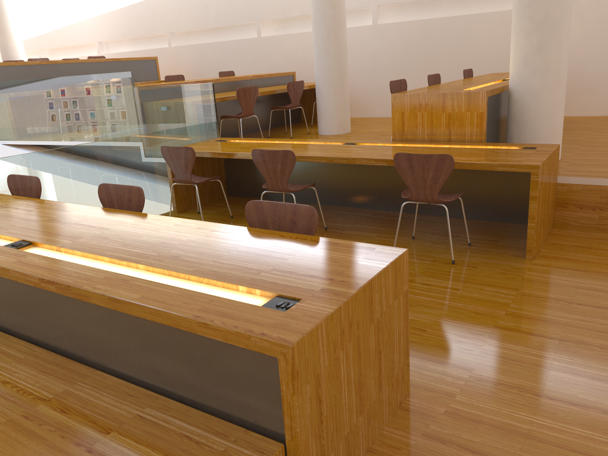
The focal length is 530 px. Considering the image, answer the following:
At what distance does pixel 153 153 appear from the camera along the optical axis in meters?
4.80

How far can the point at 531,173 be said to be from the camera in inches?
124

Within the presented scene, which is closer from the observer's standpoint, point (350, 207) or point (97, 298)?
point (97, 298)

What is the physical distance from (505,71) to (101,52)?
27.9ft

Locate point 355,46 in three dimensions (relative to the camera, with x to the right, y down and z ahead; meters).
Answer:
(0.80, -2.84, 8.22)

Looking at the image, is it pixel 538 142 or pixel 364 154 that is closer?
pixel 364 154

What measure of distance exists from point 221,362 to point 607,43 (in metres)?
6.86

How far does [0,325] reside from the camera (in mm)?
2215

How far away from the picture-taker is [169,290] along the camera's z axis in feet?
5.56

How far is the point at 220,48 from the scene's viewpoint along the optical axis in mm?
9649

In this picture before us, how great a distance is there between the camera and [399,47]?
309 inches

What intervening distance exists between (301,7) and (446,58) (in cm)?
259

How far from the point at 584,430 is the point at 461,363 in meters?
0.54

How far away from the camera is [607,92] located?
6588 mm

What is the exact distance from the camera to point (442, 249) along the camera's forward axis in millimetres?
3589

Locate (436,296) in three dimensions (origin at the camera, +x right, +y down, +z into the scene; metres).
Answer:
(0.73, 0.38, 2.89)

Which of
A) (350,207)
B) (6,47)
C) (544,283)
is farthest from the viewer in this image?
(6,47)

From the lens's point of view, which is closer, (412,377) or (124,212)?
(412,377)

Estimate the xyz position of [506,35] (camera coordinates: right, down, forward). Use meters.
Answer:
(2.70, -2.57, 7.03)

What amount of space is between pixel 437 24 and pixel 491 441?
6.84 meters

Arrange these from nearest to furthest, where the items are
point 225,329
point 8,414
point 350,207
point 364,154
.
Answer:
point 225,329 < point 8,414 < point 364,154 < point 350,207

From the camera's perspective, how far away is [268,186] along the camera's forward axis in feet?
12.9

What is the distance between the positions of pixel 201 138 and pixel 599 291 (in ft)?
12.3
